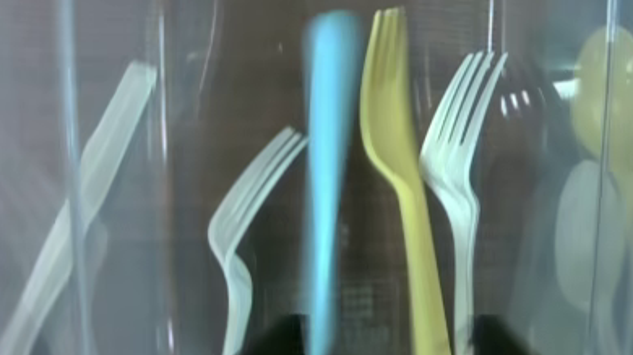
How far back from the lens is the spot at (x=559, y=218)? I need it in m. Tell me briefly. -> 0.194 m from the camera.
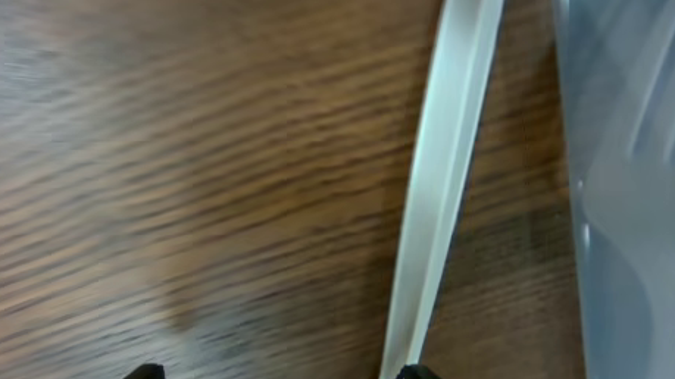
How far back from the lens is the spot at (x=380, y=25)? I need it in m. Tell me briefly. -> 0.090 m from the camera.
